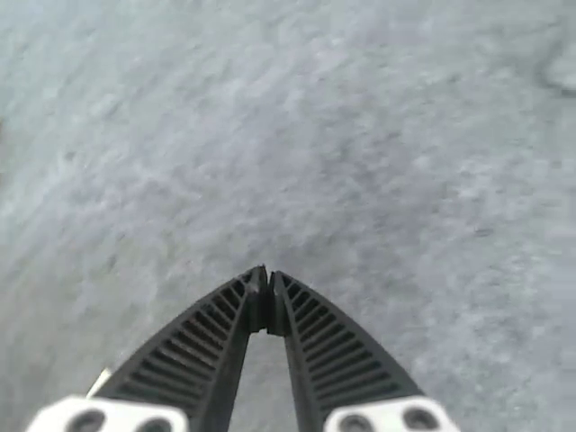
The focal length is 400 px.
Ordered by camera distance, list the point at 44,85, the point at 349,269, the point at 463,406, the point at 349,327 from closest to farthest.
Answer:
the point at 349,327
the point at 463,406
the point at 349,269
the point at 44,85

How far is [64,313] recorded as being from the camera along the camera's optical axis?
192 mm

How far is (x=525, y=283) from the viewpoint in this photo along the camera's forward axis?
163 mm

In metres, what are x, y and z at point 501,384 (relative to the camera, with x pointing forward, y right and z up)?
(0.150, 0.076, -0.062)

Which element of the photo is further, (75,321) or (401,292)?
(75,321)

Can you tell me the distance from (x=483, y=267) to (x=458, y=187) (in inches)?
1.48

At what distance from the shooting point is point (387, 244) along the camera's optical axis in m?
0.178

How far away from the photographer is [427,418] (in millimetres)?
75

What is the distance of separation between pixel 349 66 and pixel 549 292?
14.5 cm

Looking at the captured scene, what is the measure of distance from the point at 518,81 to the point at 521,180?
5.5 cm

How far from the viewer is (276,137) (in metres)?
0.210

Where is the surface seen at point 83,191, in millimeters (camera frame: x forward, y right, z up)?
(219, -115, 14)

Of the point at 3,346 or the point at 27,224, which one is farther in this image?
the point at 27,224

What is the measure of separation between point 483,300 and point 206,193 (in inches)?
5.32

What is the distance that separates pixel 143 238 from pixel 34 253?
0.197ft

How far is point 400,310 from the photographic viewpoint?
0.546 ft

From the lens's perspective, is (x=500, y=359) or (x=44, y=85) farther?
(x=44, y=85)

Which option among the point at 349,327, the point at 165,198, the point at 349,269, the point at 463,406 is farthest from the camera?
the point at 165,198

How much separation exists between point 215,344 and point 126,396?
0.078 ft

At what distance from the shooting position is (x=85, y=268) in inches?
7.88

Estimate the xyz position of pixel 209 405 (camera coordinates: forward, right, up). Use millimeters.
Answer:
(82, -18, -38)

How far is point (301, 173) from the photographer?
199mm

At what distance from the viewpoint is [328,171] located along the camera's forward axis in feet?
0.646
